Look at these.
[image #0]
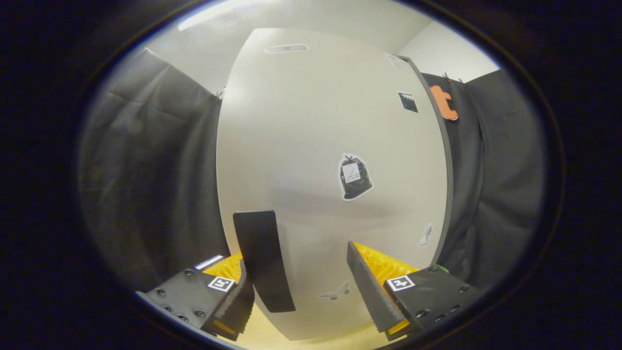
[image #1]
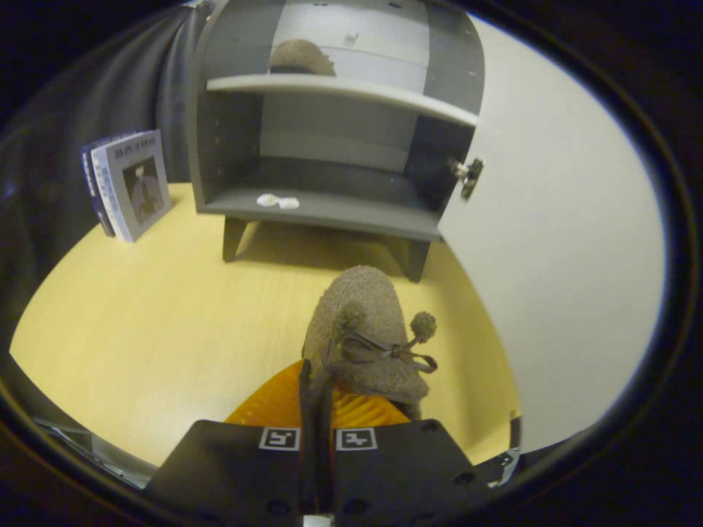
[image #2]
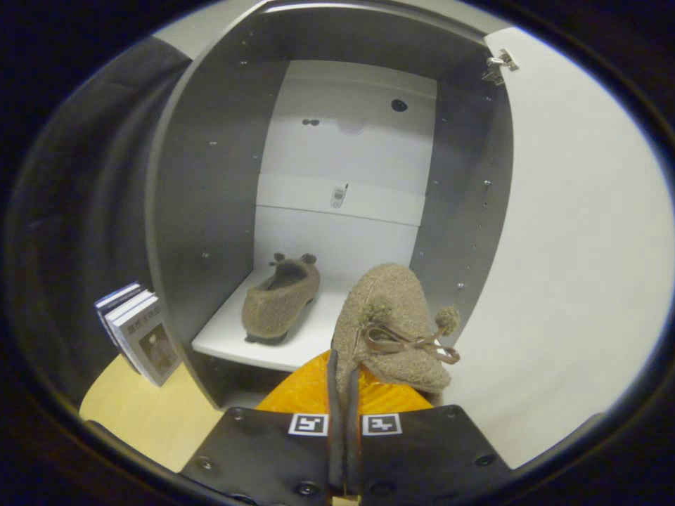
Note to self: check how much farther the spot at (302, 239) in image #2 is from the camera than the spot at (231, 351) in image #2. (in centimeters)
25.9 centimetres

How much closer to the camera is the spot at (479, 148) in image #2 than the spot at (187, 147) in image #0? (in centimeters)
32.0 centimetres

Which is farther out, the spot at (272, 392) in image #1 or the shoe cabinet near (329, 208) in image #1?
the shoe cabinet near (329, 208) in image #1

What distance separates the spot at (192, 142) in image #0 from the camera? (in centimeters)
59.5 centimetres

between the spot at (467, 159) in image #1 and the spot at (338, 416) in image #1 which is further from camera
the spot at (467, 159) in image #1

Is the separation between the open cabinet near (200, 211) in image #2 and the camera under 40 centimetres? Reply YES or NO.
YES

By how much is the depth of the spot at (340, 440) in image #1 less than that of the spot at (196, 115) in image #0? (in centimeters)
55.4 centimetres

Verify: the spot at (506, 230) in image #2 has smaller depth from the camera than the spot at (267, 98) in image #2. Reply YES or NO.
YES

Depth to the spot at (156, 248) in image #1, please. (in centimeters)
35.1 centimetres

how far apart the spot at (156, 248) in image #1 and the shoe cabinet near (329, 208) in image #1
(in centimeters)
35.0 centimetres

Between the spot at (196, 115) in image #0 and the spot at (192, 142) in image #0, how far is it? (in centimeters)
19.0 centimetres

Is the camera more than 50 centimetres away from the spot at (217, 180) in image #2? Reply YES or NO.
NO

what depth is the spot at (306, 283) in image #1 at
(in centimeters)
35.8 centimetres

